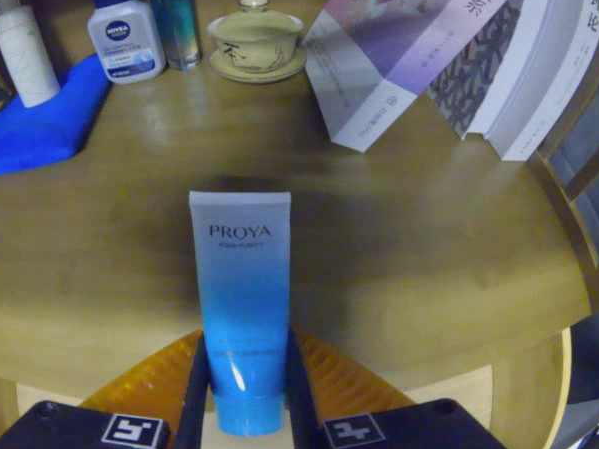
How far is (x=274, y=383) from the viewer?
0.111 m

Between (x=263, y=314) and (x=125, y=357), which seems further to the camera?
(x=125, y=357)

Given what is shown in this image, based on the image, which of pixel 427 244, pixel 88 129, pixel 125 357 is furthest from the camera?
pixel 88 129

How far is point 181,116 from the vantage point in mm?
233

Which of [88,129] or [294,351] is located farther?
[88,129]

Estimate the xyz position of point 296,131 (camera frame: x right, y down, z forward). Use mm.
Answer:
(-1, -79, 230)

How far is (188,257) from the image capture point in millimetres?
170

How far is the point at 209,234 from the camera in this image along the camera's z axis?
103mm

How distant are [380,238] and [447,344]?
82 mm

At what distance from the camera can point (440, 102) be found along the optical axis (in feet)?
0.842

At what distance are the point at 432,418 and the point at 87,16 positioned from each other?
400 millimetres

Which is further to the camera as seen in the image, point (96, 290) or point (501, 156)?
point (501, 156)

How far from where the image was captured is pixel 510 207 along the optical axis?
206 millimetres

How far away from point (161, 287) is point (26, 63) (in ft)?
0.919

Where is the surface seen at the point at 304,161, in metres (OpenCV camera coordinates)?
(0.004, -0.048, 0.214)

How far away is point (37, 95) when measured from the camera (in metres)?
0.211

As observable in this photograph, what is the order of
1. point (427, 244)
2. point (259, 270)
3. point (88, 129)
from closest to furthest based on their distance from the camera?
point (259, 270), point (427, 244), point (88, 129)

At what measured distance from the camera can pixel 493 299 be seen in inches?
6.56

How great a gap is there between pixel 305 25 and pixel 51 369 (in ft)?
1.268

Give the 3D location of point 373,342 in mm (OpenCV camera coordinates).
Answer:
(40, 69, 152)

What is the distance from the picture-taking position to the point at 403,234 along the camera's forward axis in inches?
7.37

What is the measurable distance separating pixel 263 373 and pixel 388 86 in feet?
0.593

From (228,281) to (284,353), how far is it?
0.136ft
